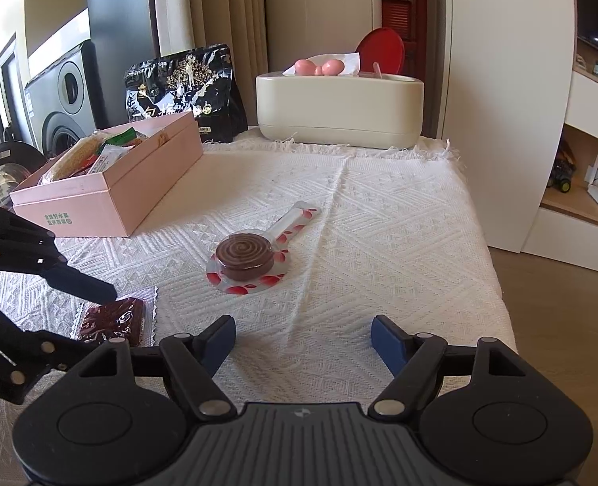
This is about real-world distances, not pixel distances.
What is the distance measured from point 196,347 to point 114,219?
0.19 meters

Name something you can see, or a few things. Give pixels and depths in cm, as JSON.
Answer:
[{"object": "open pink box", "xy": [112, 197], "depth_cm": 21.7}, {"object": "packet", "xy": [114, 320], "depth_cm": 16.3}, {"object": "wrapped chocolate spiral lollipop", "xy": [245, 256], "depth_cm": 19.7}, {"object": "black foil bag", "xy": [184, 90], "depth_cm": 41.5}, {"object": "cream tissue box", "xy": [338, 106], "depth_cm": 35.6}]

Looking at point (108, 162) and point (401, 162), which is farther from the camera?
point (401, 162)

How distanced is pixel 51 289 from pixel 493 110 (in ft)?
3.50

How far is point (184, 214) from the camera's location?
26.7cm

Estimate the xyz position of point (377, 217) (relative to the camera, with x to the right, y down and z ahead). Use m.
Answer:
(0.067, -0.022, 0.248)

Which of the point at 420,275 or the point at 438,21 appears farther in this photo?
the point at 438,21

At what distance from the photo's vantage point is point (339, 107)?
1.169 feet

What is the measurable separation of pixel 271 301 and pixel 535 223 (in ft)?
3.69

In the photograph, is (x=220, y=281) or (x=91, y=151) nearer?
(x=220, y=281)

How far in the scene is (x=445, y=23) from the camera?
2.057 feet

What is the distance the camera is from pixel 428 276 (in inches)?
7.45

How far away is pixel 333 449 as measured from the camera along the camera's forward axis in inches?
1.67

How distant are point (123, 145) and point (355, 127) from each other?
30.7cm

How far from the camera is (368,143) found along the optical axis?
37.8cm

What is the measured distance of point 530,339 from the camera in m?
0.67

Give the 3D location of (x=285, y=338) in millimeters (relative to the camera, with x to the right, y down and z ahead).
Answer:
(-7, 52, 157)

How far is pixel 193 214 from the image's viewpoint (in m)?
0.27
